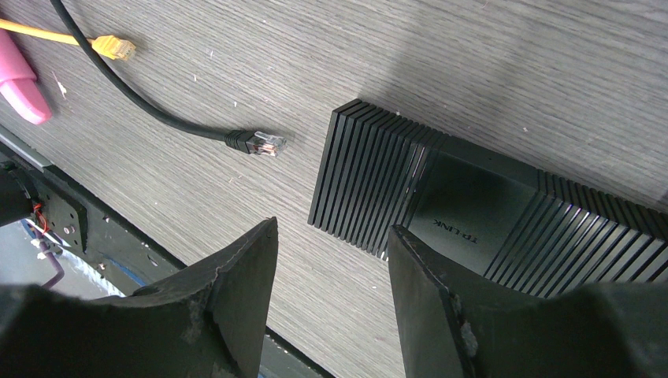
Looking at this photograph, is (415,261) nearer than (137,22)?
Yes

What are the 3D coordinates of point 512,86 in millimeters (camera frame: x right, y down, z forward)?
(73, -43, 141)

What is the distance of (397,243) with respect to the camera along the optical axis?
122 mm

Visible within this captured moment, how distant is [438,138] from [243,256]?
0.319 ft

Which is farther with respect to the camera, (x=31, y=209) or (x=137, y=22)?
(x=31, y=209)

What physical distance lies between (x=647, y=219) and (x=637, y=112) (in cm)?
4.0

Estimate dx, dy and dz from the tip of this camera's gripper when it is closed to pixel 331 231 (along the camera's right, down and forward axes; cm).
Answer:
(0.1, 0.5, 3.0)

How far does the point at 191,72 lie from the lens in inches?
8.59

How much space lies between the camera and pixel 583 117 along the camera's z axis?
0.133m

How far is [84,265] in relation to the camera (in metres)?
0.411

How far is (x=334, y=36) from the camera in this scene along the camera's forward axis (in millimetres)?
167

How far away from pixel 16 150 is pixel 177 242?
0.806ft

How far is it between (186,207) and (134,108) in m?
0.085

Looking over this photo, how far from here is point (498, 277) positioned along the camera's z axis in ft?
0.483

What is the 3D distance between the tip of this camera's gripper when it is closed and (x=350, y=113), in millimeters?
52

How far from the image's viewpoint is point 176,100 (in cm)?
23.4

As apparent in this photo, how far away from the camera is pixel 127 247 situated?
0.347m

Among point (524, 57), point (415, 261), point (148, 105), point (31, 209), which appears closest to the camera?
point (415, 261)

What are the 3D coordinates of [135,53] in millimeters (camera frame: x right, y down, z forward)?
(-140, -96, 235)

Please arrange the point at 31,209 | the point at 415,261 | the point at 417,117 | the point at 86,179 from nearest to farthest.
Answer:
the point at 415,261 < the point at 417,117 < the point at 86,179 < the point at 31,209

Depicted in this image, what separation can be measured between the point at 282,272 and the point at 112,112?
7.44 inches

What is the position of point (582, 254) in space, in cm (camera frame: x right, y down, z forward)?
(9.4, 2.5, 12.8)

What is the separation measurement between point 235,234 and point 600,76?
0.235 m

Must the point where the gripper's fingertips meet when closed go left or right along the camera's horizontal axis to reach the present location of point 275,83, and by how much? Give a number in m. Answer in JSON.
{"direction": "left", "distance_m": 0.031}

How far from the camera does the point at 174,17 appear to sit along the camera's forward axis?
207 millimetres

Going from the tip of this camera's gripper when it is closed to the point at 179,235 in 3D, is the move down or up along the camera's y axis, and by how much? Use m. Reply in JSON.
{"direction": "down", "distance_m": 0.022}

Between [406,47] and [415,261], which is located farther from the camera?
[406,47]
